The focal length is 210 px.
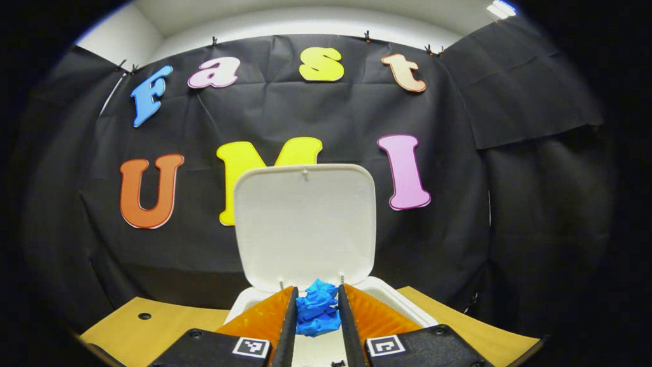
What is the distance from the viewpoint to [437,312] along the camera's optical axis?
0.406 m

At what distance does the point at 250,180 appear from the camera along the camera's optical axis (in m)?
0.230

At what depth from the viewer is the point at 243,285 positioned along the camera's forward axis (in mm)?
495

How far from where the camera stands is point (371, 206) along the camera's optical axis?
25.4 centimetres

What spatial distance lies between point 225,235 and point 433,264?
72.6 cm

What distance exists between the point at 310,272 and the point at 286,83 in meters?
0.739

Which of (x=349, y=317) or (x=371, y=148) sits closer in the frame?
(x=349, y=317)

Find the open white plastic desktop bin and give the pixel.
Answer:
[419, 313]

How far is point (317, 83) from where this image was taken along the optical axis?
722mm

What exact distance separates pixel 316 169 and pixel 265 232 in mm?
107

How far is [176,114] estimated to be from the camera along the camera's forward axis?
55.7cm

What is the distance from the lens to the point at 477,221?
63.2cm

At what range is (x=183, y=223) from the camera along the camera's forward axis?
499mm

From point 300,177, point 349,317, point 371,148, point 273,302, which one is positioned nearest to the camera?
point 349,317

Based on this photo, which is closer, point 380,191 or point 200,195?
point 200,195

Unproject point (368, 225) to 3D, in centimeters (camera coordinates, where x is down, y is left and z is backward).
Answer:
(6.0, -5.5, -25.2)

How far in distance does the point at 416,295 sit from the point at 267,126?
32.66 inches

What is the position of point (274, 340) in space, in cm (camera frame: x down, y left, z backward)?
(8.3, 2.4, -6.6)

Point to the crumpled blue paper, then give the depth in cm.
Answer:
(317, 308), 11.3 cm
